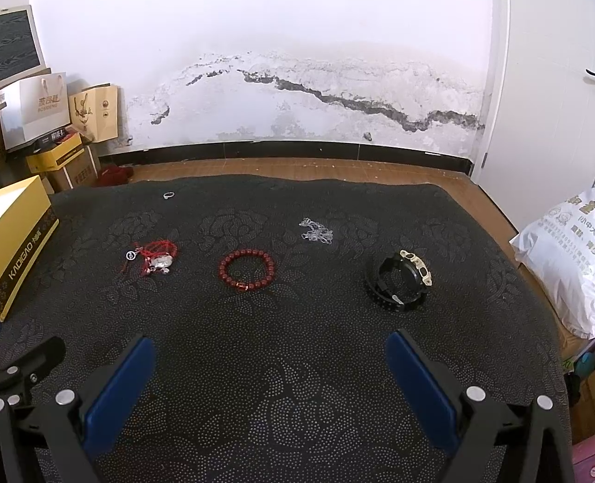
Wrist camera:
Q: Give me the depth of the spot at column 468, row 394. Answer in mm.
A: 66 millimetres
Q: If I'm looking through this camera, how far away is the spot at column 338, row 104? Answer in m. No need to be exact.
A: 1.46 metres
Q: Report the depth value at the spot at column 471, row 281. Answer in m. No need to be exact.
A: 0.33 metres
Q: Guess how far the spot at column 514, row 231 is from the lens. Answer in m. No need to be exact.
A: 1.23 metres
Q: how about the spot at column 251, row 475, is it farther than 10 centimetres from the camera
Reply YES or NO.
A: YES
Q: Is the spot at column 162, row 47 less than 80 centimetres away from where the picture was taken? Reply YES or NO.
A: NO
